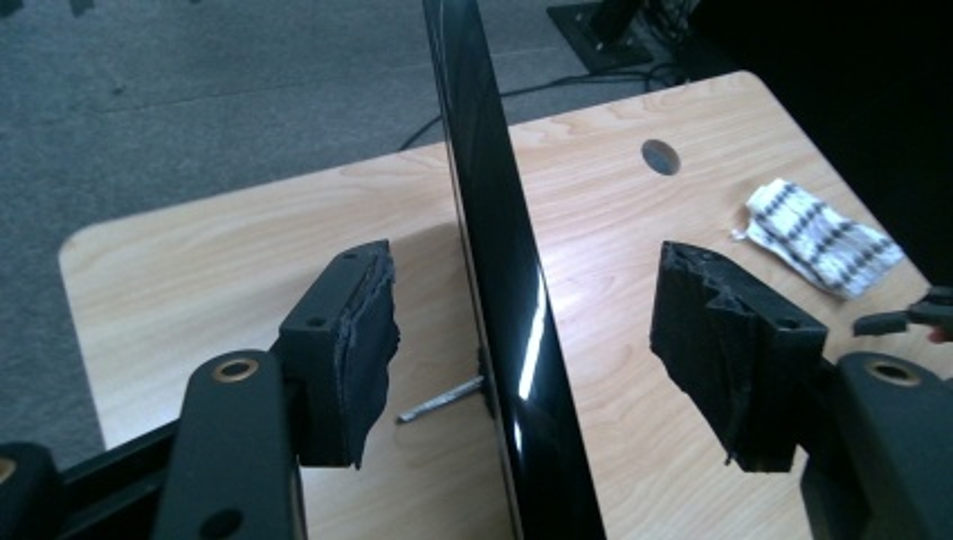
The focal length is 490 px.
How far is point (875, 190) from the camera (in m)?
1.021
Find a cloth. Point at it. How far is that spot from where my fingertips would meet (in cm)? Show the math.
Where the fingertips would meet: at (520, 297), depth ≈ 11.2 cm
Cloth: at (834, 250), depth ≈ 50.7 cm
Forward = object depth − fingertip depth = 50.7 − 11.2 = 39.5 cm
Right of the fingertips ≈ 36.9 cm
Down from the fingertips ≈ -2.5 cm
Total distance = √(forward² + right² + down²) = √(39.5² + 36.9² + (-2.5)²) = 54.1 cm
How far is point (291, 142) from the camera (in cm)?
116.9
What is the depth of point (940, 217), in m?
0.934
